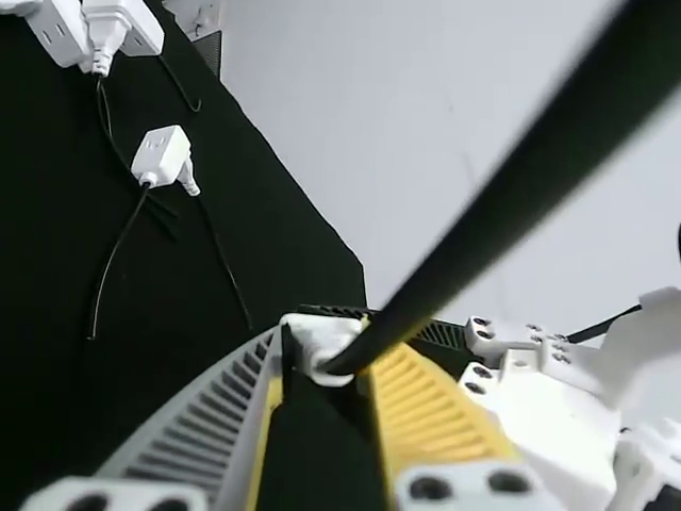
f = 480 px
1. what is distance of the surface at <392, 479> to the camera
A: 8.0 cm B: 4.8 cm C: 1.7 cm D: 2.8 cm
A
2. what is distance of the surface at <223, 62> to the camera
A: 163.0 cm B: 114.9 cm
B
3. what is distance of the surface at <19, 417> to the camera
A: 41.3 cm B: 22.7 cm
B
